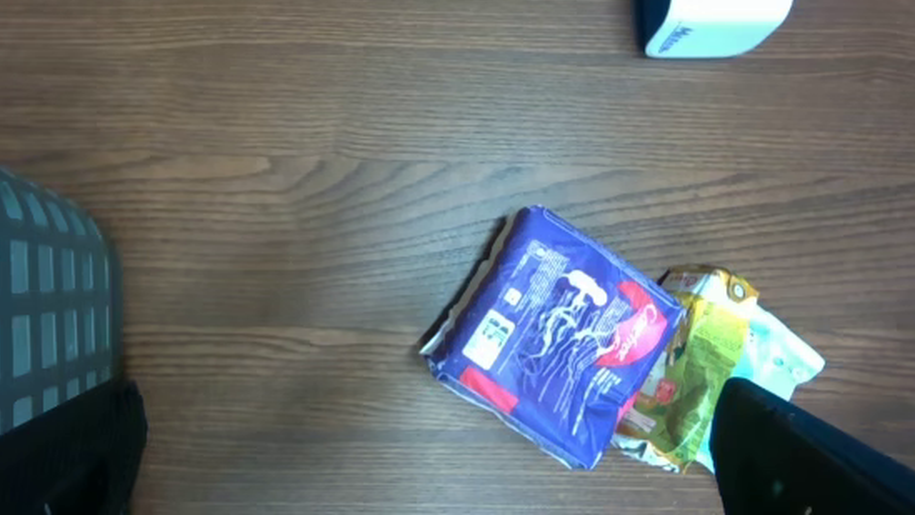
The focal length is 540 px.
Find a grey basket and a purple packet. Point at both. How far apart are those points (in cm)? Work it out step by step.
Grey basket: pixel (0, 257), depth ≈ 23.3 cm
Purple packet: pixel (552, 337), depth ≈ 34.1 cm
Gap in the image plane ≈ 27.2 cm
Depth gap = 34.1 − 23.3 = 10.8 cm
Total distance = √(gap in the image plane² + depth gap²) = √(27.2² + 10.8²) = 29.3 cm
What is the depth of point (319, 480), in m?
0.378
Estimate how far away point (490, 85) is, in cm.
41.9
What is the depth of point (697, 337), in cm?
35.5
